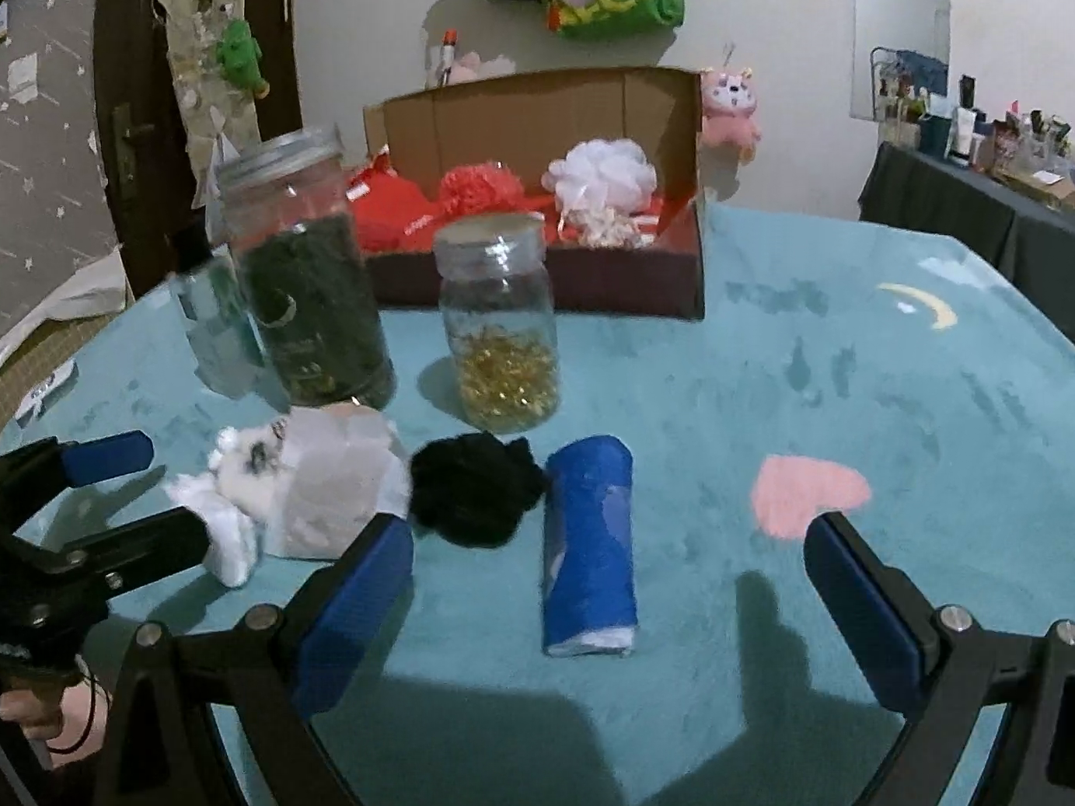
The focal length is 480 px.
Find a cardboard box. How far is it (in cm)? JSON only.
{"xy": [628, 280], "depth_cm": 24.6}
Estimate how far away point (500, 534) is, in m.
0.142
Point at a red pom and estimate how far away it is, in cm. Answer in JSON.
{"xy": [474, 192], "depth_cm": 39.4}
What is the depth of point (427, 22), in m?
1.018
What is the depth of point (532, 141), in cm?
44.7
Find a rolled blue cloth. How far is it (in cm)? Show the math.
Position in the image: (591, 542)
Opposite edges: (543, 546), (633, 546)
Apparent size = 633 - 543 = 90 px
True size ~ 2.6 cm
Depth = focal length * true size / apparent size = 480 * 2.6 / 90 = 13.9 cm
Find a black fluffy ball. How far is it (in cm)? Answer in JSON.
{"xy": [474, 491], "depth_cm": 13.7}
